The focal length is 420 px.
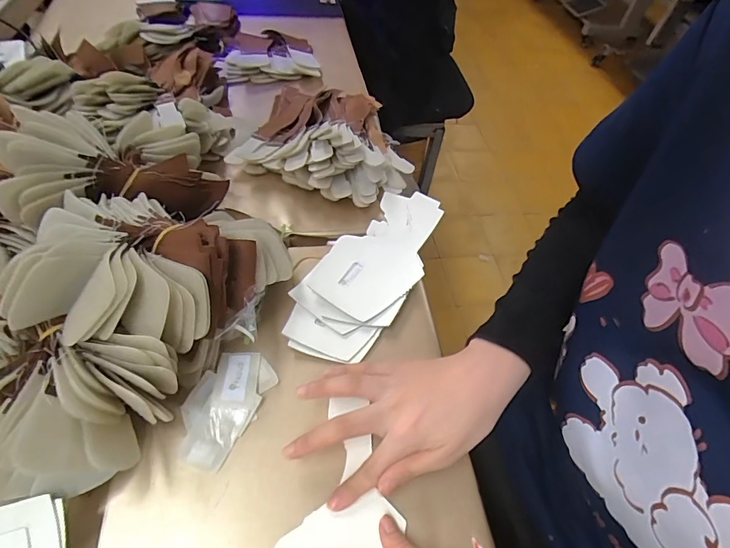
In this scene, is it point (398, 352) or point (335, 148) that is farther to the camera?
point (335, 148)

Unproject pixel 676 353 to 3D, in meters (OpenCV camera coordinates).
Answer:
(0.183, 0.047, 0.245)

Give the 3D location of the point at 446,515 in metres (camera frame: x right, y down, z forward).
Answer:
(0.063, 0.187, 0.323)

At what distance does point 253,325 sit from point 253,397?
0.061 metres

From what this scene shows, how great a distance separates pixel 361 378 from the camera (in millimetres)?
335

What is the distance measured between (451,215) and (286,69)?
103.7 centimetres

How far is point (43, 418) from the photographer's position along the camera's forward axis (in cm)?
24.7

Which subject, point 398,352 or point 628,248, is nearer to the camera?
point 628,248

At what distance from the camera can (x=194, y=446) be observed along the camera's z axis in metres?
0.328

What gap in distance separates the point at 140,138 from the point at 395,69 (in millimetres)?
699

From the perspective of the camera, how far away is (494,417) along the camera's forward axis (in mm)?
318

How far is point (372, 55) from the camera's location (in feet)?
2.997

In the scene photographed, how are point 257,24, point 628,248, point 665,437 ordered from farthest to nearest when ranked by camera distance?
point 257,24 > point 628,248 > point 665,437

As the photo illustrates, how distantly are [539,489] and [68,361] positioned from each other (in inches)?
15.26

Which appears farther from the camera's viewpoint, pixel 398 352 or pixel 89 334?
pixel 398 352

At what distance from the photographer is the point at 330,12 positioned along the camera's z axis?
0.827 metres

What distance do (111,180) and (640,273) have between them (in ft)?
1.446

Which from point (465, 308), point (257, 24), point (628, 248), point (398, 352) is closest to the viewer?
point (628, 248)

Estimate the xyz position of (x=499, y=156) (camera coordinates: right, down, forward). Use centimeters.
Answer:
(60.1, -52.1, 185.8)

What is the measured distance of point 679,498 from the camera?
236 millimetres

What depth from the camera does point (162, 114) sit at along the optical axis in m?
0.473

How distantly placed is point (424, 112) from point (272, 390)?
904mm

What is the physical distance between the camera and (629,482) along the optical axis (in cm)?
27.1
